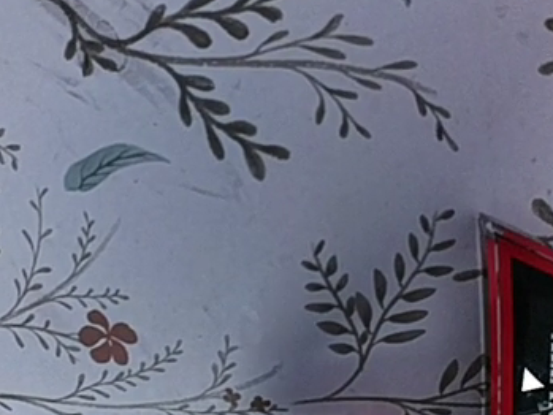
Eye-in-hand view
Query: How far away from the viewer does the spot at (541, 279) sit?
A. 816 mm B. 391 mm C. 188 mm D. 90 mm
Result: D. 90 mm
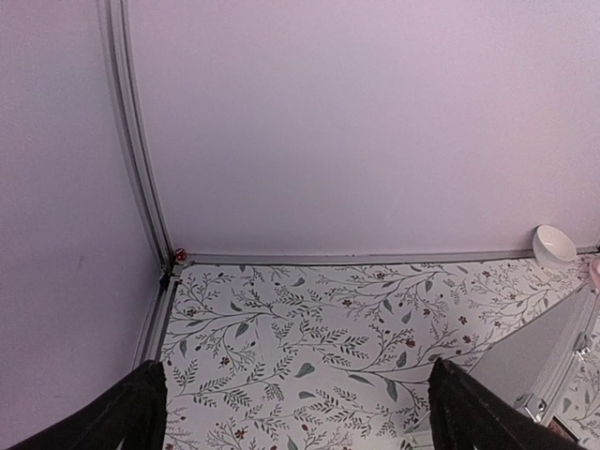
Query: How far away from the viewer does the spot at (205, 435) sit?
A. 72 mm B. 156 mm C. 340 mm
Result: C. 340 mm
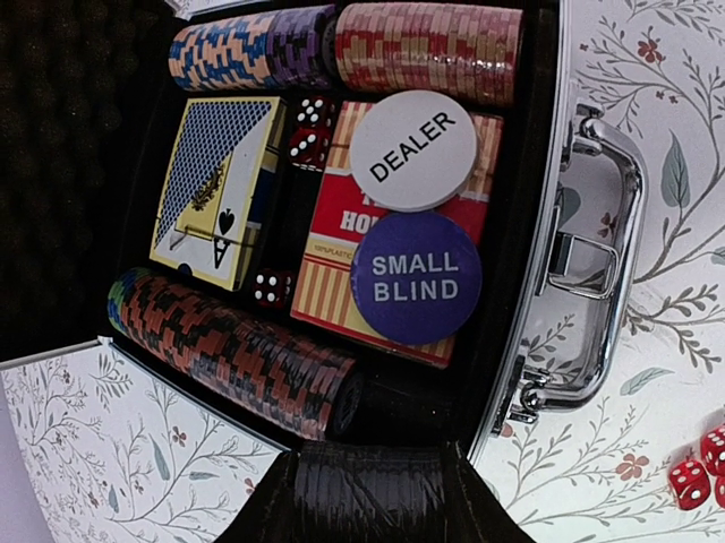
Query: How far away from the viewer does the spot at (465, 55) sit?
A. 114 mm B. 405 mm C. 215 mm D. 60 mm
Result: A. 114 mm
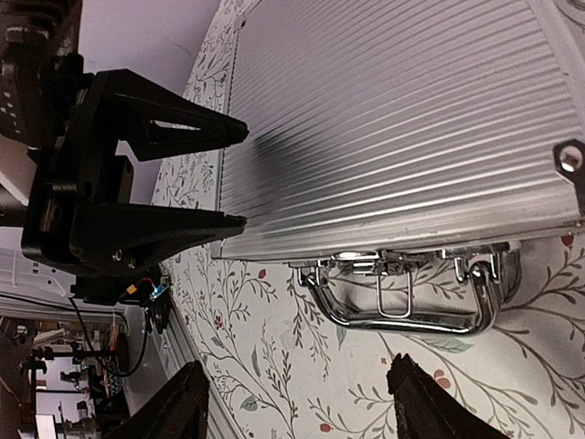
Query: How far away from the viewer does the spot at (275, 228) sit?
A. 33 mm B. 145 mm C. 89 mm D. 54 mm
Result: B. 145 mm
